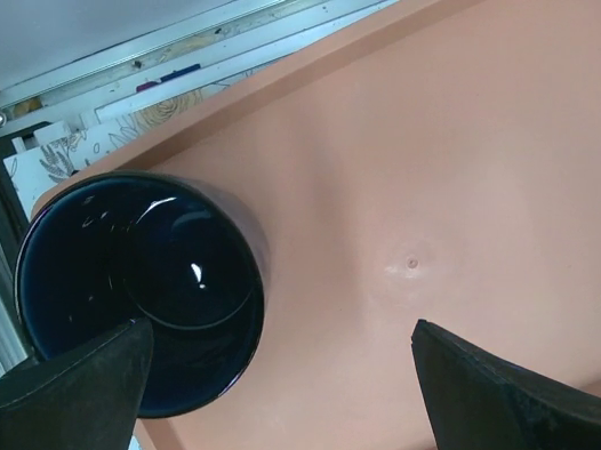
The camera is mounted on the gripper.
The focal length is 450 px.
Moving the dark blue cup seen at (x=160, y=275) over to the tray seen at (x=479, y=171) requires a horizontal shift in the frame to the right.
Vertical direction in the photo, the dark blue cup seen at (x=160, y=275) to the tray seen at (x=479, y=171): up.
